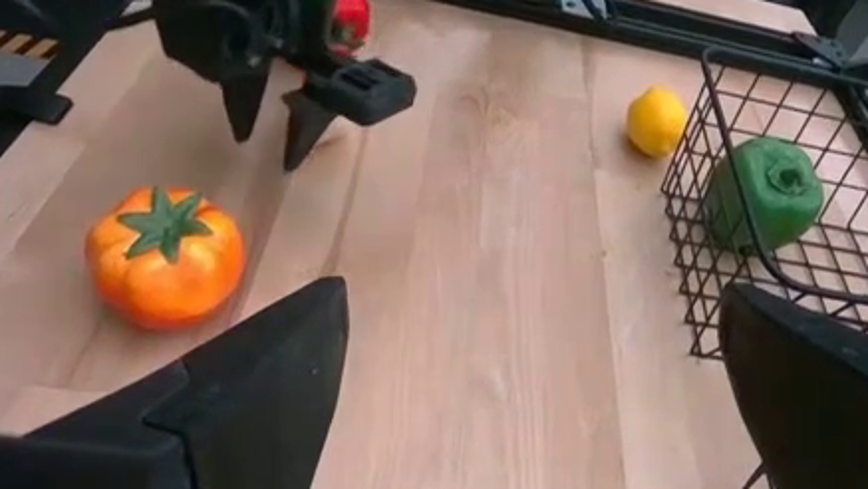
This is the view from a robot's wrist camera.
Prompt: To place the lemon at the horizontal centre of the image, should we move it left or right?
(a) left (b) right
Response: (a) left

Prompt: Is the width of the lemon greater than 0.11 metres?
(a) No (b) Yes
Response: (a) No

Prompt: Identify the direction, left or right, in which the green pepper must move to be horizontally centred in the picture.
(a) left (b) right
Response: (a) left

